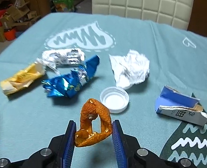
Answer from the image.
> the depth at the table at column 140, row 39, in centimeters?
33.8
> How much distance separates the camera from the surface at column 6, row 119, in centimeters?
18.2
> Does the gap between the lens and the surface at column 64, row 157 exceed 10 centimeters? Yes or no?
No
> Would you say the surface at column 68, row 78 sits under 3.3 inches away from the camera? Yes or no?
No
